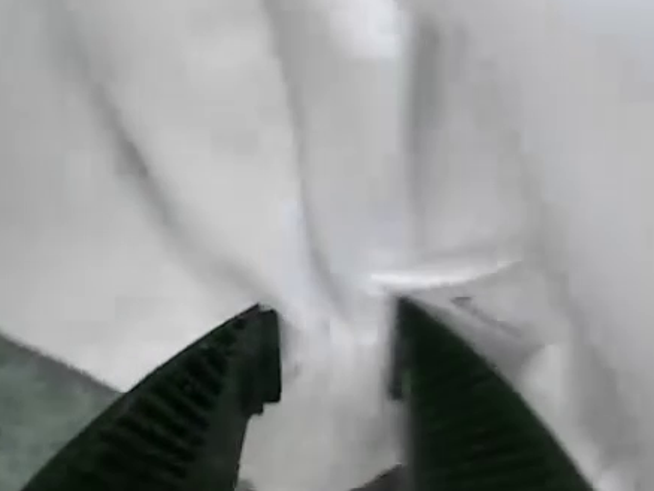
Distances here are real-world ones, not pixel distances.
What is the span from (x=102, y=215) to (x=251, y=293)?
1.23 inches

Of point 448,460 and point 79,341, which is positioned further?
point 79,341

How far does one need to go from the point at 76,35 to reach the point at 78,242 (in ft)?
0.121

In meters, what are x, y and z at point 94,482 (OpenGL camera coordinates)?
(-0.030, -0.031, -0.089)

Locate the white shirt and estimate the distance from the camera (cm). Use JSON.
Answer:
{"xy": [151, 117], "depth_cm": 12.3}

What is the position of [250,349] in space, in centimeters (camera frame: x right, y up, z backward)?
(-1.4, -1.9, -12.1)

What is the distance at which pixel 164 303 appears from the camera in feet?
0.424

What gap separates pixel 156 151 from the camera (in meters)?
0.124

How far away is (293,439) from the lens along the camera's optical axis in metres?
0.138

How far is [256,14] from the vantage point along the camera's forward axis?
0.122 m

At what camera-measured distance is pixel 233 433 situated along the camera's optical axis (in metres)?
0.112

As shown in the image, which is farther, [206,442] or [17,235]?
[17,235]

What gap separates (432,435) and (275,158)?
0.058 m

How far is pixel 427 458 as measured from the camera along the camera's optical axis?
3.66 inches

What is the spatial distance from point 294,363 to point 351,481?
0.097 ft

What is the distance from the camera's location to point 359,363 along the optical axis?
0.437 ft

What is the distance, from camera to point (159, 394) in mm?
107
